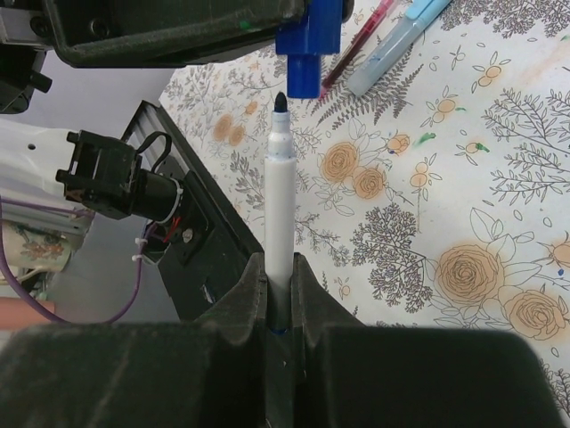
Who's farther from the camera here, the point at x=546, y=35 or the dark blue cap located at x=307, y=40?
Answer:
the point at x=546, y=35
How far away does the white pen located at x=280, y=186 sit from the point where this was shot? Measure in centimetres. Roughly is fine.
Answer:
roughly 10 centimetres
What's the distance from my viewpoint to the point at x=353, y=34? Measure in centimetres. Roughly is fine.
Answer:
roughly 35 centimetres
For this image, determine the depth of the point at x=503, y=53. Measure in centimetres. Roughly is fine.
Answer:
roughly 25 centimetres
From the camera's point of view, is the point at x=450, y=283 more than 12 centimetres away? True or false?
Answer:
true
